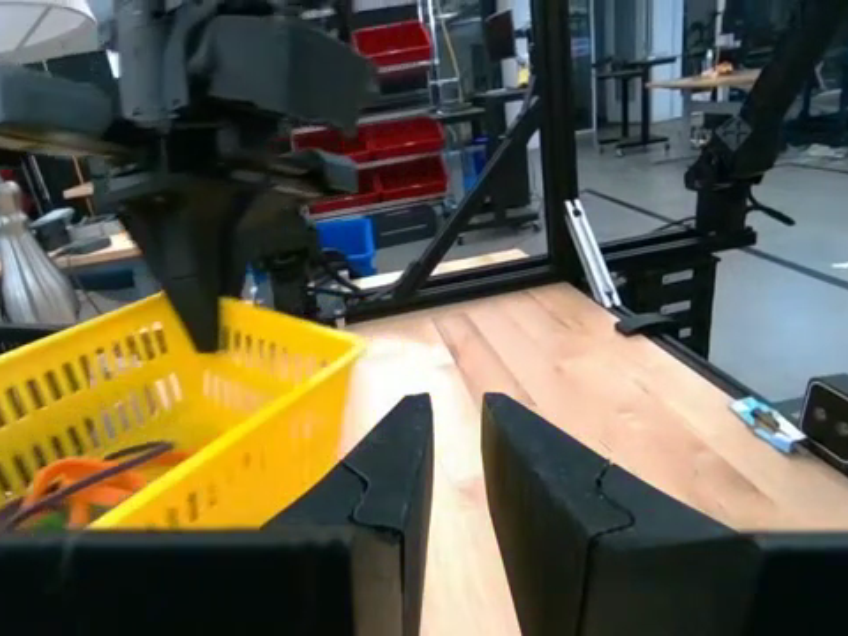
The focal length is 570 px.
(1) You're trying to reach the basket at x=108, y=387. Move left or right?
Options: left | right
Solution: left
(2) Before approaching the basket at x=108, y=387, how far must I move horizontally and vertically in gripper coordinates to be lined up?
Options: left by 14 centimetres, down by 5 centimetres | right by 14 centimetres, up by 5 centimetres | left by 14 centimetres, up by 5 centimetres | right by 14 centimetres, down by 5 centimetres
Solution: left by 14 centimetres, down by 5 centimetres
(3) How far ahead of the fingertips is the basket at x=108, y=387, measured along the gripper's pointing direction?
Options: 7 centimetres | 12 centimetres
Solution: 12 centimetres
